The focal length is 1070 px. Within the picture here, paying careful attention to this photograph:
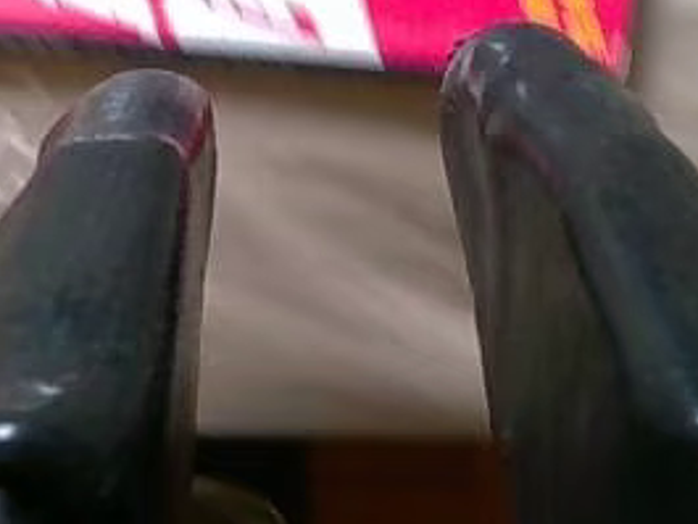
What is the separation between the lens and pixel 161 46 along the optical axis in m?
0.226

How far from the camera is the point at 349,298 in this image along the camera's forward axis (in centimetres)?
23.7

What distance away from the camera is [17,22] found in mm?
225

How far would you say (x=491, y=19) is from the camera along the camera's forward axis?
0.738 feet

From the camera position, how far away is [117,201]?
67 mm

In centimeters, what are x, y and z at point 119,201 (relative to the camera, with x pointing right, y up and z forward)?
(-1.5, 0.4, 6.8)

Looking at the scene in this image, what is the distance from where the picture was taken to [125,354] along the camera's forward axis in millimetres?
62

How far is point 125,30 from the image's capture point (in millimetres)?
225

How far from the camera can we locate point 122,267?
6.3 cm

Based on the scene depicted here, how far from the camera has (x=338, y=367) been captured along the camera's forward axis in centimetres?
24.5
